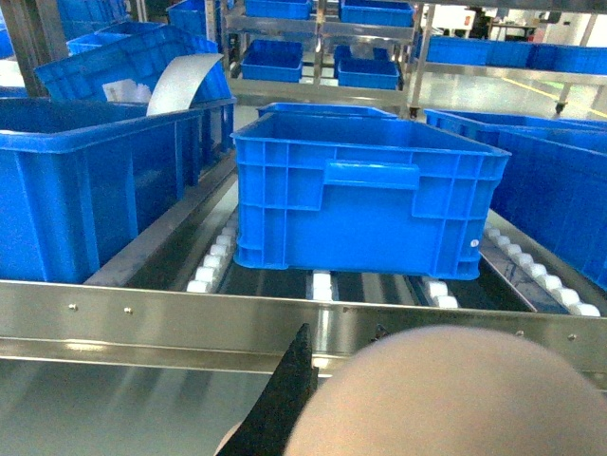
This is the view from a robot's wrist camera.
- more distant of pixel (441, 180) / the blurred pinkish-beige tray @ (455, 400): pixel (441, 180)
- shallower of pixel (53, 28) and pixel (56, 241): pixel (56, 241)
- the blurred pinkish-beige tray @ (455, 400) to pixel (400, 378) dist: 0.4 in
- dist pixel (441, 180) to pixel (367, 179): 3.6 in
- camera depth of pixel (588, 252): 20.3 in
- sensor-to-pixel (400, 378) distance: 2.6 in
